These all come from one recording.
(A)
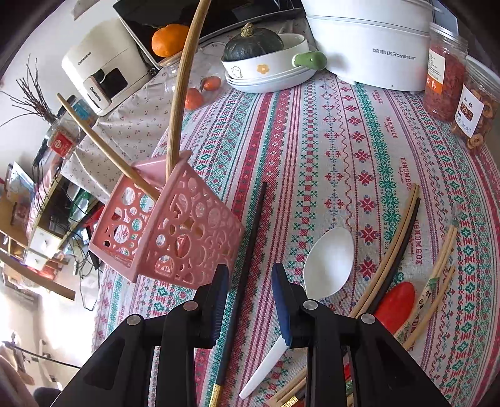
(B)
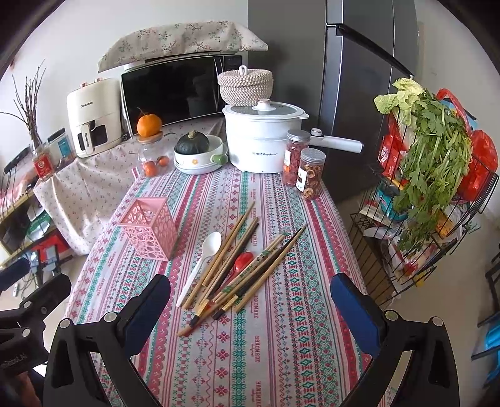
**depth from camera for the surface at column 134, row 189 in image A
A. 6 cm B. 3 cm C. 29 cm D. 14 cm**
D

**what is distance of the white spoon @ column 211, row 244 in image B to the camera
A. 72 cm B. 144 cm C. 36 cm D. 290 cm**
C

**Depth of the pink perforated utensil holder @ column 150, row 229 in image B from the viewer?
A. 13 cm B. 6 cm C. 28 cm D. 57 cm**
C

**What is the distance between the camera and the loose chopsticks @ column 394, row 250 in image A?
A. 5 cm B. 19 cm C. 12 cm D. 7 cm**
C

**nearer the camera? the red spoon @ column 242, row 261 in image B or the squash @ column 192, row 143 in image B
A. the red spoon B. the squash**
A

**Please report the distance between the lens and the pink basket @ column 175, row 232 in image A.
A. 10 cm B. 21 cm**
A

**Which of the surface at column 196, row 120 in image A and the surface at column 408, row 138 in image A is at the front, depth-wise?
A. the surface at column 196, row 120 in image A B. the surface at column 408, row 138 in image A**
B

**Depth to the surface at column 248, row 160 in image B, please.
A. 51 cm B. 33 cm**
A

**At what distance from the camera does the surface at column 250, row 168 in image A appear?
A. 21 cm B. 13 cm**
A

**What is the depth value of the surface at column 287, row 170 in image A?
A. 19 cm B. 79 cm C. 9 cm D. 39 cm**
A

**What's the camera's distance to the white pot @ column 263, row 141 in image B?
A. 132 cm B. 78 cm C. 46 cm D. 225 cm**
C

